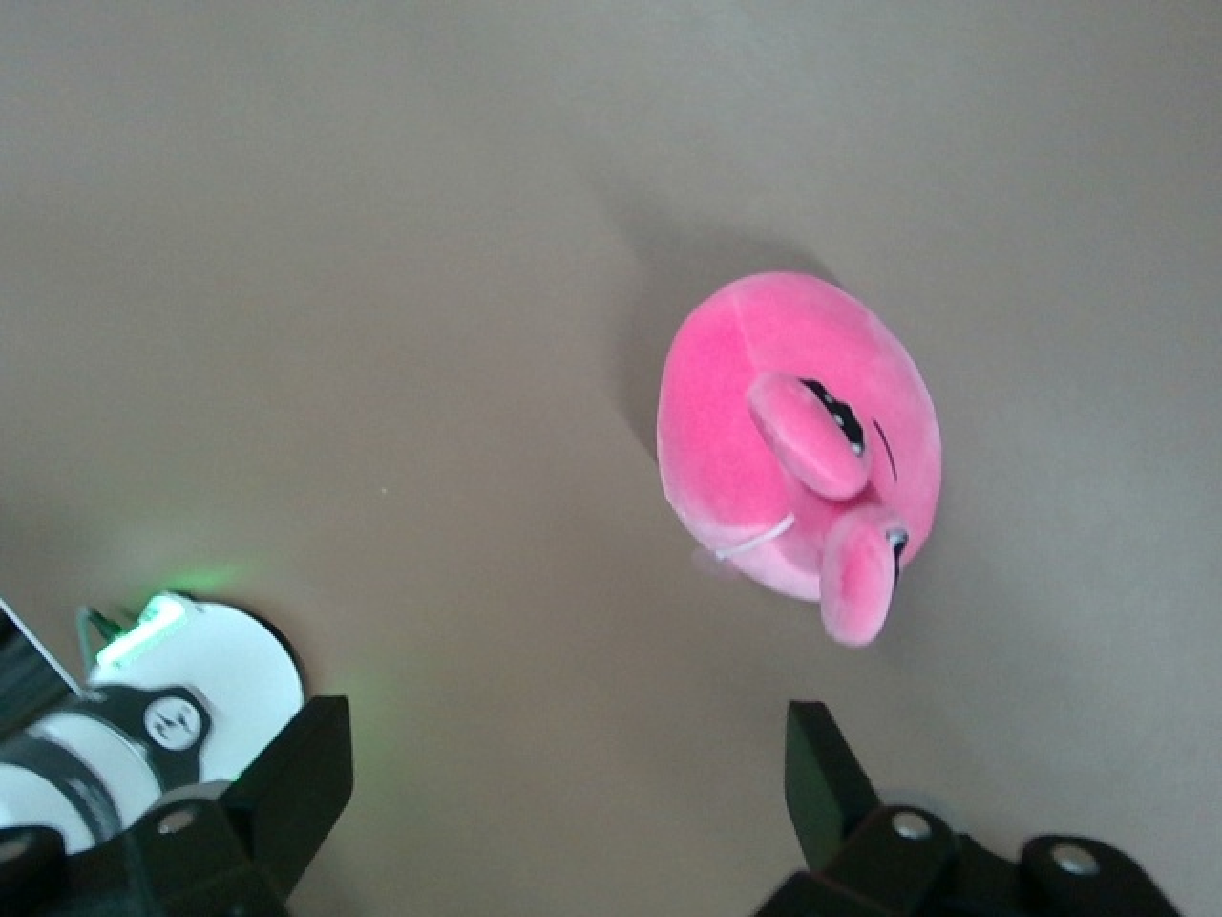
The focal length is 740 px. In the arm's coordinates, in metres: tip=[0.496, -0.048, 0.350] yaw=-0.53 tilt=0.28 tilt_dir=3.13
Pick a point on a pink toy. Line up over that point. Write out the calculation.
Pink toy: at (799, 444)
Going straight down, the gripper lands at: (702, 494)
Offset right in the image ~ 0.047 m
Offset up in the image ~ 0.039 m
Image right, in the arm's axes = (cos(yaw), sin(yaw)) = (cos(-0.53), sin(-0.53)) = (0.863, -0.506)
Image up, in the arm's axes = (-sin(yaw), cos(yaw)) = (0.506, 0.863)
Move = offset right * image right + offset up * image up = 0.047 * (0.863, -0.506) + 0.039 * (0.506, 0.863) = (0.060, 0.010) m
New position = tip + move = (0.496, -0.048) + (0.060, 0.010) = (0.556, -0.038) m
Length of the move = sqrt(0.060**2 + 0.010**2) = 0.061 m
Already lined up (within 0.02 m)? 0.061 >= 0.02, so no
